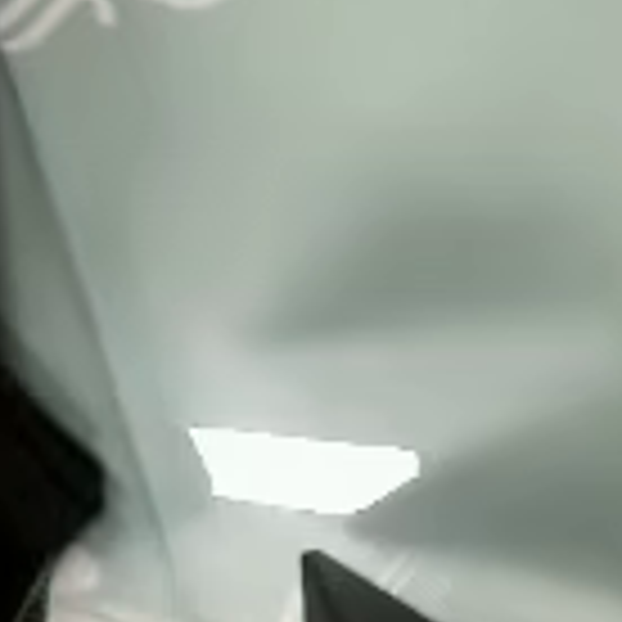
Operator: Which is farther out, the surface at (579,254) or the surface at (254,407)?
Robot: the surface at (254,407)
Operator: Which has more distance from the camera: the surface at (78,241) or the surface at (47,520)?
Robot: the surface at (47,520)
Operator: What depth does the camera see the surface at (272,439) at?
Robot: approx. 0.177 m
